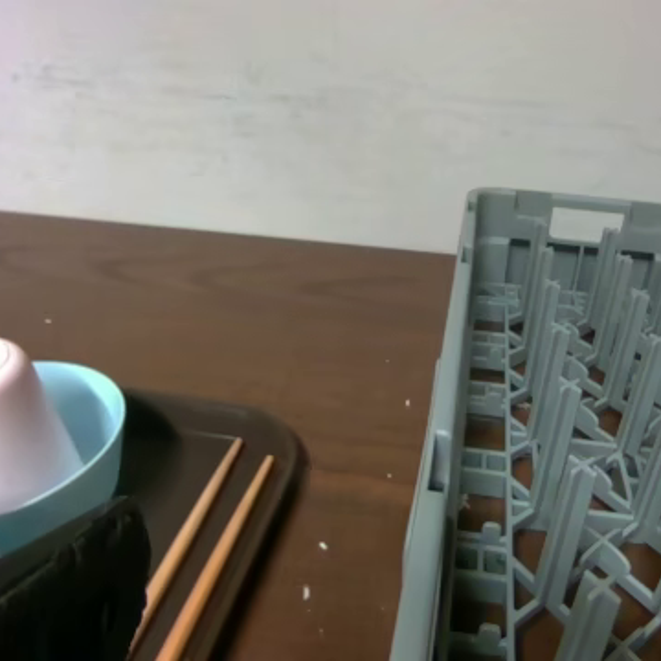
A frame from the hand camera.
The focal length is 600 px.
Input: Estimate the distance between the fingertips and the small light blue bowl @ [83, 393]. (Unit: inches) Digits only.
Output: 11.0
